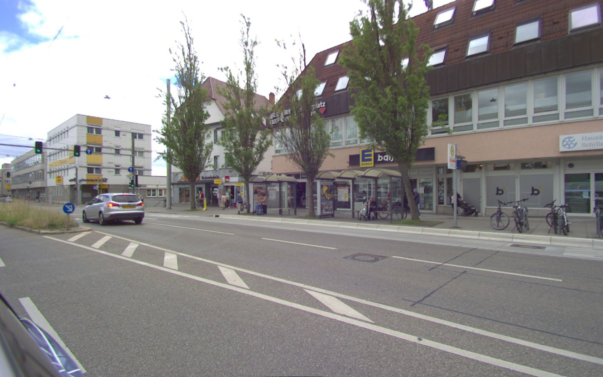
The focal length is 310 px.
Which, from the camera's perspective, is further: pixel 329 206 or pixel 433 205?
pixel 433 205

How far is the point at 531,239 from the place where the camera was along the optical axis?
10.1 m

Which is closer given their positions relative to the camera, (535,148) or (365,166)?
(535,148)

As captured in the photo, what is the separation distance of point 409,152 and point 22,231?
654 inches

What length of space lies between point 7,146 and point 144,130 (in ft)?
120

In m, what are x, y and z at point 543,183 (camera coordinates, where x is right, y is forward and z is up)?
(12.91, 16.41, 0.19)

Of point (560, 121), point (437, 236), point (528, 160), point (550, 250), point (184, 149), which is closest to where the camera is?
point (550, 250)

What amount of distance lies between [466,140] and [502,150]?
6.12 feet

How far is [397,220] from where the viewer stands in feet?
55.0

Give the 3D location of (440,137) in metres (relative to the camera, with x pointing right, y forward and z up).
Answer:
(8.53, 18.62, 2.90)

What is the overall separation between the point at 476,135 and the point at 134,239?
57.1 feet

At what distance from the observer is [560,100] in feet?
49.7

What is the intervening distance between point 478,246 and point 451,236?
2939 mm

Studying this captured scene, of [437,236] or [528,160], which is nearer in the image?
[437,236]

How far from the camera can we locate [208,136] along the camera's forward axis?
1452 inches

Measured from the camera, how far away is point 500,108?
16.8 meters

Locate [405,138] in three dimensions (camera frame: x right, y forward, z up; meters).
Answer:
(4.96, 14.27, 2.18)

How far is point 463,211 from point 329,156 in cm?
983

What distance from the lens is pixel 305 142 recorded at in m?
19.0

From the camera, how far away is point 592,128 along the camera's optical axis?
1424 centimetres

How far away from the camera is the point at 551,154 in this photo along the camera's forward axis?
1524cm

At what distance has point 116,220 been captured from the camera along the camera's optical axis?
13.7 meters

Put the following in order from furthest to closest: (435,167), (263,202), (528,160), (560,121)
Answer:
(263,202) → (435,167) → (528,160) → (560,121)
